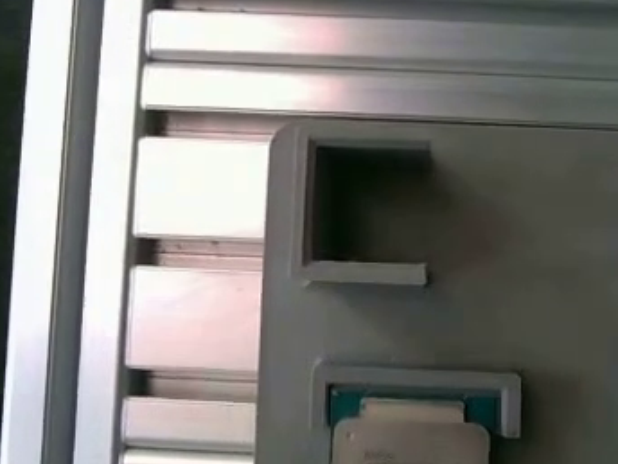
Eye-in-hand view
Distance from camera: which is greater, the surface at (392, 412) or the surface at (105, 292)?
surface at (105, 292)

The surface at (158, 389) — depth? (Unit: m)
0.23

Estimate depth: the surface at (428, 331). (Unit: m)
0.21

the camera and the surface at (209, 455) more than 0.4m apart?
No

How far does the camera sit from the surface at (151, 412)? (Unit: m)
0.23

